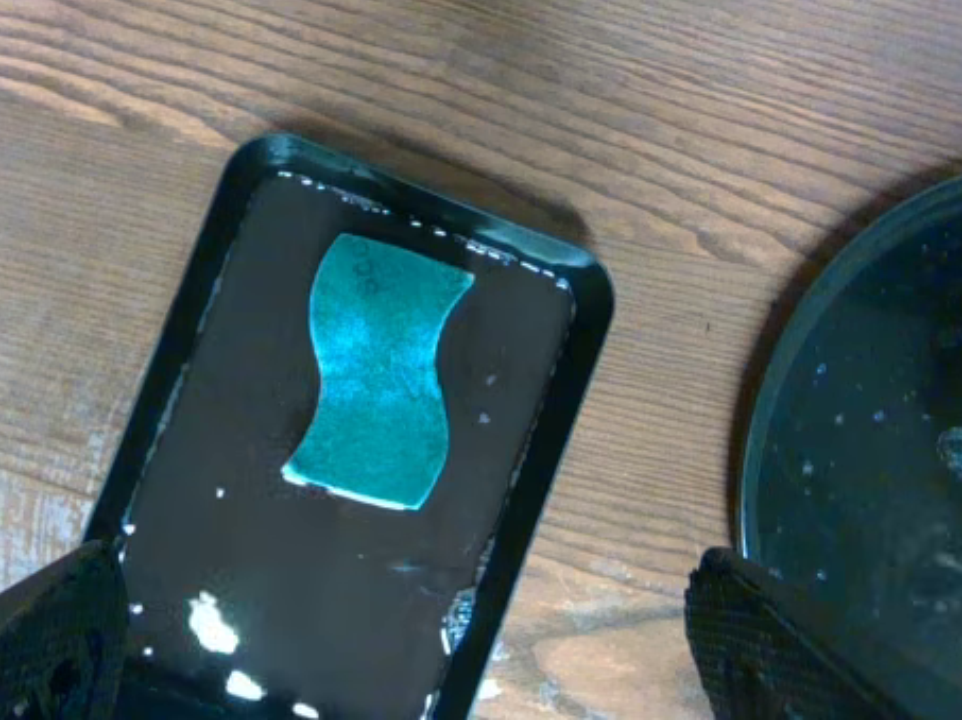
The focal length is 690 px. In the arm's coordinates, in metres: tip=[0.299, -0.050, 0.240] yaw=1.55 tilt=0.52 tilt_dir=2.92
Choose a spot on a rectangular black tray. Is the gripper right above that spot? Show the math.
Rectangular black tray: at (213, 444)
Spot straight below the gripper: (350, 439)
Gap right in the picture ~ -0.065 m
Gap up in the picture ~ -0.005 m
Picture right, in the arm's axes = (cos(yaw), sin(yaw)) = (cos(1.55), sin(1.55)) = (0.021, 1.000)
Picture up, in the arm's axes = (-sin(yaw), cos(yaw)) = (-1.000, 0.021)
Move = gap right * picture right + gap up * picture up = -0.065 * (0.021, 1.000) + (-0.005) * (-1.000, 0.021) = (0.004, -0.065) m
Goal = tip + move = (0.299, -0.050) + (0.004, -0.065) = (0.303, -0.115) m
Distance to move = sqrt(0.004**2 + (-0.065)**2) = 0.065 m
Lined up (within 0.02 m)? 0.065 >= 0.02, so no
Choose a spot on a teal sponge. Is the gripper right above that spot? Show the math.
Teal sponge: at (376, 372)
Spot straight below the gripper: (350, 439)
Gap right in the picture ~ 0.011 m
Gap up in the picture ~ 0.030 m
Picture right, in the arm's axes = (cos(yaw), sin(yaw)) = (cos(1.55), sin(1.55)) = (0.021, 1.000)
Picture up, in the arm's axes = (-sin(yaw), cos(yaw)) = (-1.000, 0.021)
Move = gap right * picture right + gap up * picture up = 0.011 * (0.021, 1.000) + 0.030 * (-1.000, 0.021) = (-0.030, 0.012) m
Goal = tip + move = (0.299, -0.050) + (-0.030, 0.012) = (0.269, -0.038) m
Distance to move = sqrt((-0.030)**2 + 0.012**2) = 0.032 m
Lined up (within 0.02 m)? 0.032 >= 0.02, so no
